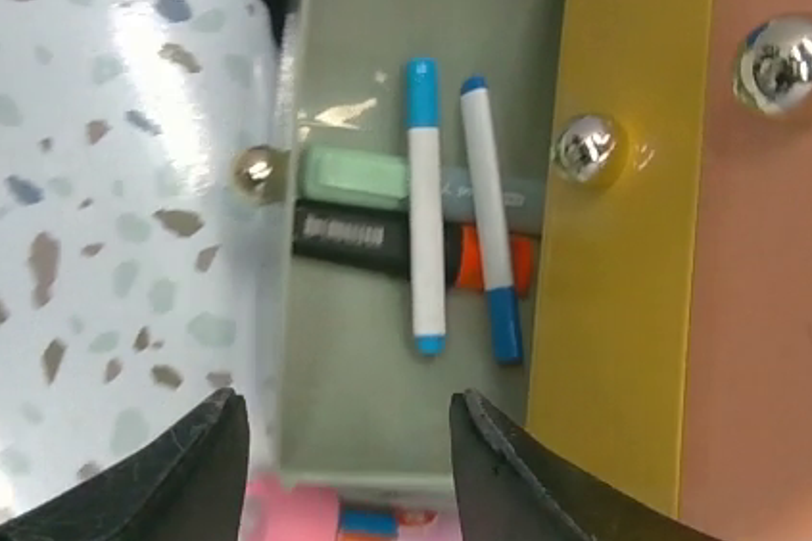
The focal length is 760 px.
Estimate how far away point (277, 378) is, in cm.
25.0
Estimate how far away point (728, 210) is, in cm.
18.0
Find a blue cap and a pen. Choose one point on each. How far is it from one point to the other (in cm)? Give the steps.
Blue cap: pixel (421, 71), depth ≈ 31.6 cm
Pen: pixel (477, 102), depth ≈ 31.9 cm
Offset across the image ≈ 2.7 cm
Depth offset = 31.9 - 31.6 = 0.3 cm
Total distance = √(offset across the image² + depth offset²) = √(2.7² + 0.3²) = 2.7 cm
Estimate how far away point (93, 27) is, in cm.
32.8
